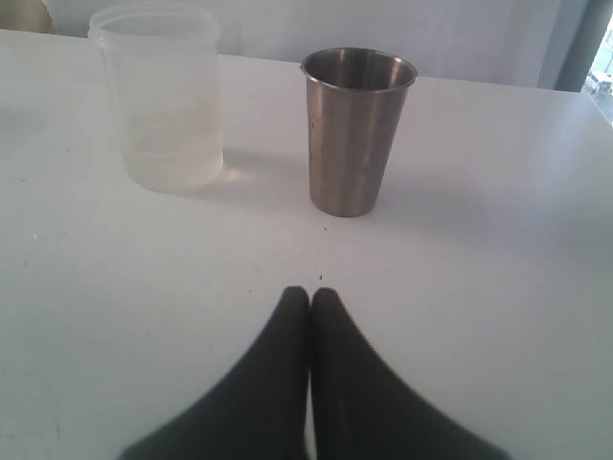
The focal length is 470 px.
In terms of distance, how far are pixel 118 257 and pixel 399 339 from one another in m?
0.217

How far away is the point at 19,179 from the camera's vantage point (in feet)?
1.445

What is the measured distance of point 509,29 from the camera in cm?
68.3

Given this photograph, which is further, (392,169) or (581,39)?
(581,39)

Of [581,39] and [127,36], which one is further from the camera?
[581,39]

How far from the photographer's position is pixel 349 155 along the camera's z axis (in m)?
0.368

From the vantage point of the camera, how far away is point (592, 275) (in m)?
0.369

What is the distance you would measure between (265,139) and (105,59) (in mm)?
195

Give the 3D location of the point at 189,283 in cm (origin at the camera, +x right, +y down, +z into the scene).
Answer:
(-8.5, 5.4, 34.4)

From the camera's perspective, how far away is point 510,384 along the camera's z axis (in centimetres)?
28.8

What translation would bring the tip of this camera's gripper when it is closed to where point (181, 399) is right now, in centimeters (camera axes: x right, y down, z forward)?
(-7.2, 7.4, 15.0)

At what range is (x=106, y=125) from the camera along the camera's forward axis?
535mm

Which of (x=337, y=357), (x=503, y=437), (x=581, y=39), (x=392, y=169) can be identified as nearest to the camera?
(x=337, y=357)

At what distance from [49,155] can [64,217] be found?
0.368 feet

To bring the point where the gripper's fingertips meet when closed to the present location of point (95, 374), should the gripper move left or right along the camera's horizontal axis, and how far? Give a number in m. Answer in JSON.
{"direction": "left", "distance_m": 0.126}

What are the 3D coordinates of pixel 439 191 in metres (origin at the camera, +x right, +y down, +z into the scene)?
(0.129, -0.018, 0.457)

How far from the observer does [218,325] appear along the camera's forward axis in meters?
0.314

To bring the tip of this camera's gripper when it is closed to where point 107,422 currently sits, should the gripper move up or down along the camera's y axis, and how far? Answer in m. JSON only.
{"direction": "down", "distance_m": 0.081}

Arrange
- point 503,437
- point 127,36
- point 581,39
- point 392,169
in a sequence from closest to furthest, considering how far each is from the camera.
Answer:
point 503,437 < point 127,36 < point 392,169 < point 581,39

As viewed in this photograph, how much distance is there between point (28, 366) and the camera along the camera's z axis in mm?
283

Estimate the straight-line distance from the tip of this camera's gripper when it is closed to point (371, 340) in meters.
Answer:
0.200

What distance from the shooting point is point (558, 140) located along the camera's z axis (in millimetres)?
558

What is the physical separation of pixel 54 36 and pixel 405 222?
68.7 cm

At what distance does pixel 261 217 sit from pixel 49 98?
1.169 ft

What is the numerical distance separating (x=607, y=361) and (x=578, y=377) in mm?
27

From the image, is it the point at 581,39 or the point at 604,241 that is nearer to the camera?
the point at 604,241

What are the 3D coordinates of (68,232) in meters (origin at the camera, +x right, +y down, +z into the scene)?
(-0.191, 0.018, 0.384)
